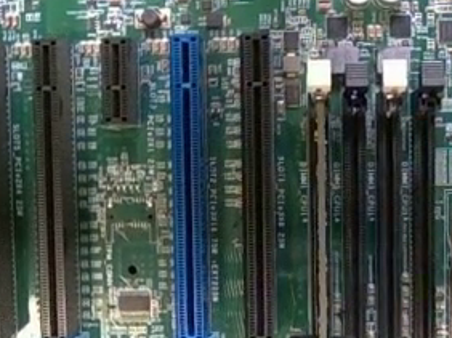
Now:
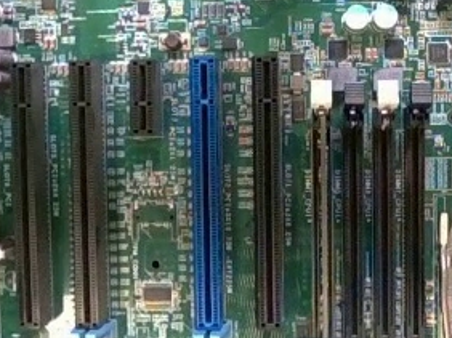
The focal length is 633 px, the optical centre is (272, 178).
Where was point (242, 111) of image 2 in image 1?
[230, 96]
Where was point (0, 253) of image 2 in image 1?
out of view
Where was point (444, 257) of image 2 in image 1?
out of view
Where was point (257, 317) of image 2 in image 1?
[246, 329]
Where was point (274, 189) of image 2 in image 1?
[266, 185]
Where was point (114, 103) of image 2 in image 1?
[85, 88]
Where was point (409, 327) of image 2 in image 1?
out of view
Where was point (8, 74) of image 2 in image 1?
out of view
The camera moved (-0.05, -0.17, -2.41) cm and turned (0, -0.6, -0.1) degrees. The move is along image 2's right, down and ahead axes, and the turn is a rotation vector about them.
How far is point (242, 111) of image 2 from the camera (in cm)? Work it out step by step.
Match in image 1: (230, 96)
Lens distortion: small
With the camera's turn undone = (230, 96) rotated by (0, 0.6, 0.1) degrees = (237, 96)
Disparity in y = 96 - 111 = -15 px
Pixels from centre = 96 - 178 = -82 px
Depth = (focal length × move down - pixels from centre × move ahead) / disparity = (633 × (-0.17) - (-82) × (-2.41)) / (-15) = (-107.61 - 197.62) / (-15) = -305.23 / (-15) = 20.3 cm
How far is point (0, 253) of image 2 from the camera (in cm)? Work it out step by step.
Match in image 1: out of view, so can't triangulate
Depth by eye ≈ 20.7 cm
